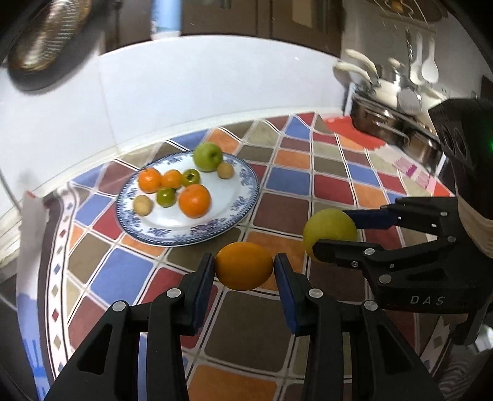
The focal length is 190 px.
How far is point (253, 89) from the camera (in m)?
0.375
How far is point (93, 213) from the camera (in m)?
0.240
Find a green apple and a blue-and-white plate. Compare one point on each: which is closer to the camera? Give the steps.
Green apple: pixel (207, 156), depth ≈ 28.4 cm
Blue-and-white plate: pixel (240, 197), depth ≈ 25.3 cm
Depths: 25.3 < 28.4
Answer: blue-and-white plate
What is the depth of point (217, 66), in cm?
30.0
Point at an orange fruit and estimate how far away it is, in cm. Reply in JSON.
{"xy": [244, 266], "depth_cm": 10.9}
